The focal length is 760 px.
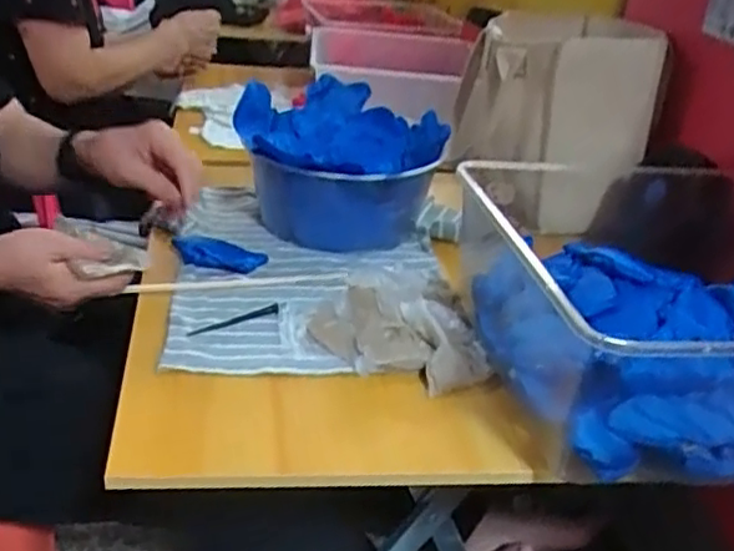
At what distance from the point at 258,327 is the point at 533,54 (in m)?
0.623

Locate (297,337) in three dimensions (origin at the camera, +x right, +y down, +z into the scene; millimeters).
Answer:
(-65, 57, 694)

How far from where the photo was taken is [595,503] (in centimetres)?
117.2

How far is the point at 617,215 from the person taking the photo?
103.4cm

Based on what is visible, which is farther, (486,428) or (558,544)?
(558,544)

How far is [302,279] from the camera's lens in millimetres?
809

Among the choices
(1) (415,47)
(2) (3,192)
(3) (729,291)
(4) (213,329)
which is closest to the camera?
(4) (213,329)

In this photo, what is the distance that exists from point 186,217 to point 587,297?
472 millimetres

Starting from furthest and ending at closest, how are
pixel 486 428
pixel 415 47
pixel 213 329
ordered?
pixel 415 47
pixel 213 329
pixel 486 428

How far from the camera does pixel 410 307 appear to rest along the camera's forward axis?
2.322 feet

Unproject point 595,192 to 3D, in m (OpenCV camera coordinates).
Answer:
(0.314, -0.114, 1.083)

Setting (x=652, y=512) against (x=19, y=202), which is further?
(x=652, y=512)

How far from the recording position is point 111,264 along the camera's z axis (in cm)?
71.4

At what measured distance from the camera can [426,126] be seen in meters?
1.029

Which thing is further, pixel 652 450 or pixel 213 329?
pixel 213 329

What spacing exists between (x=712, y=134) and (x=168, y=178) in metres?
0.729

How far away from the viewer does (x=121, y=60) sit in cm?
195.2

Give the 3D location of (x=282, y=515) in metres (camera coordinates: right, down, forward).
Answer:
(-0.118, 0.333, 1.029)

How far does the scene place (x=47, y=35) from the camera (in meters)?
1.745

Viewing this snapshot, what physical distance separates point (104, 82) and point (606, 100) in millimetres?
1215

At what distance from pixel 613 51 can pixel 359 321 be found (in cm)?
59.2

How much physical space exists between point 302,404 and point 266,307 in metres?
0.145

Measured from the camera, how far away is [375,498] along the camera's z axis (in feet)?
3.349
